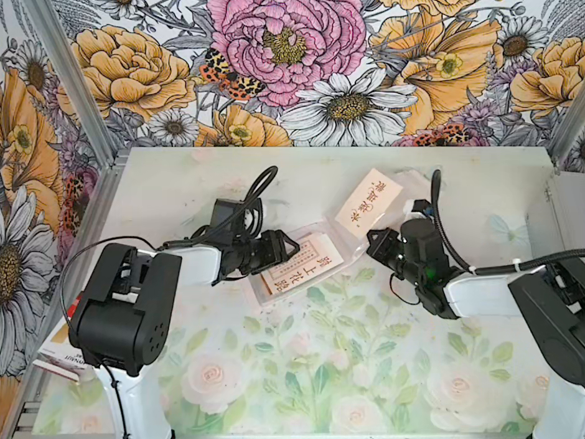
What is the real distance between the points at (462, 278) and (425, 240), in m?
0.084
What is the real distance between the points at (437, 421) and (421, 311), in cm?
20.7
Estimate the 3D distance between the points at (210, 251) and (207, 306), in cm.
27.5
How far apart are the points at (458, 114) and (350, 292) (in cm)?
53.7
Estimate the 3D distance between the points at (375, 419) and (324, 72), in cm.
73.1
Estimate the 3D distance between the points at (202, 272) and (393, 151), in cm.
74.3
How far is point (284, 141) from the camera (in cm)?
126.0
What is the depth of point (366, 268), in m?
1.017
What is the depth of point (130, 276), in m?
0.583
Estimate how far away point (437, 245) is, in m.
0.773
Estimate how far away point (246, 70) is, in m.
1.089
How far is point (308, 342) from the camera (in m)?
0.914
